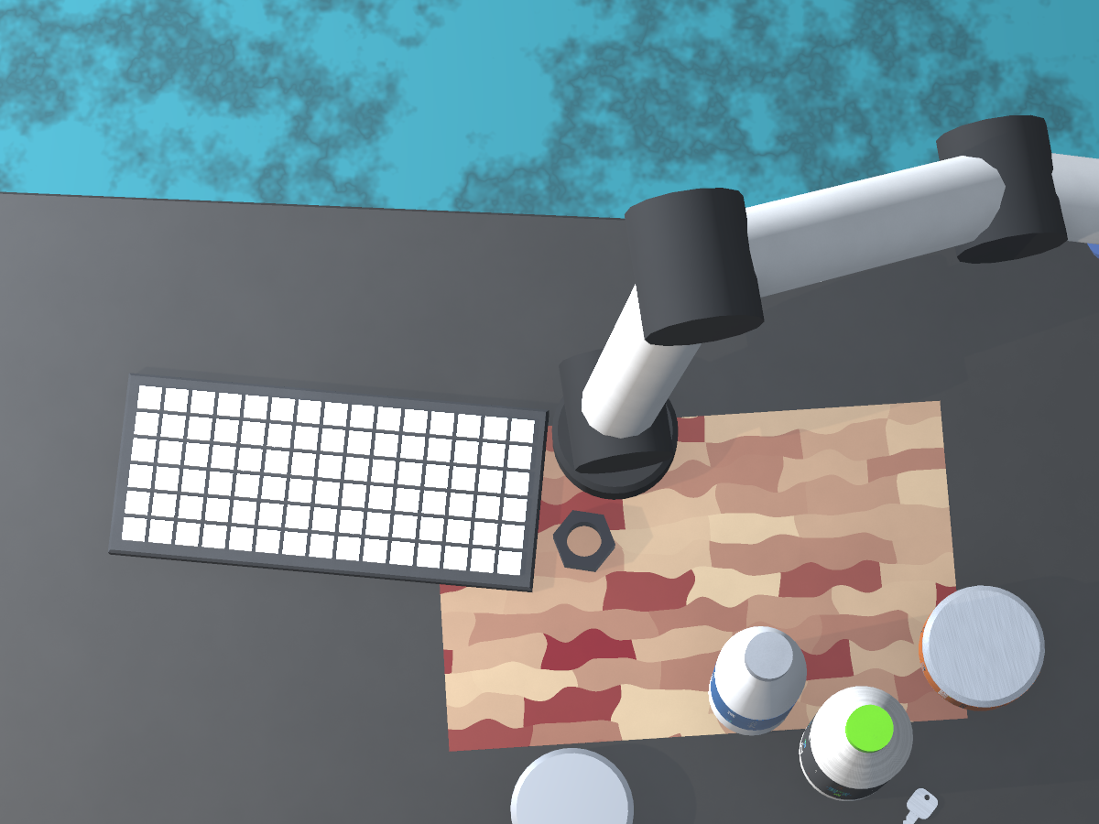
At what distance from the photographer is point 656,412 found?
84.31 inches

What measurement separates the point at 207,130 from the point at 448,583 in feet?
3.485

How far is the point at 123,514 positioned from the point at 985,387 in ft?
2.035

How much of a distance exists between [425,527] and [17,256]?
359 millimetres

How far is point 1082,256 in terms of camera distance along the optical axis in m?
2.361

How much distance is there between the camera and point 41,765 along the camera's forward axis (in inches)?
90.57

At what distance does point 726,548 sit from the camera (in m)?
2.323

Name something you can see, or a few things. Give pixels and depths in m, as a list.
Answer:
- bottle (756, 680): 2.102 m
- can (981, 648): 2.273 m

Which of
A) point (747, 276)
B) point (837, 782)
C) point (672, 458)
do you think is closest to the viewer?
point (747, 276)

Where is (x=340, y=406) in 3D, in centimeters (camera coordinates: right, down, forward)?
(-14.9, -0.4, 232.8)

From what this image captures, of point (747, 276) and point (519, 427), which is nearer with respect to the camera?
point (747, 276)

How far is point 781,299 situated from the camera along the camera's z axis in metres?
2.357

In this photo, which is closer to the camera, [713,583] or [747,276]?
[747,276]

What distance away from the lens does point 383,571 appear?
230.9cm

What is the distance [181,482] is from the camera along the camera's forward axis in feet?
7.619

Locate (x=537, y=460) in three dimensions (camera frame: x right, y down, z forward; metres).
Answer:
(-0.009, 0.034, 2.322)

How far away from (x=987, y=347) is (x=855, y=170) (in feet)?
2.998

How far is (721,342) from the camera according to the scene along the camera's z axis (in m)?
2.352
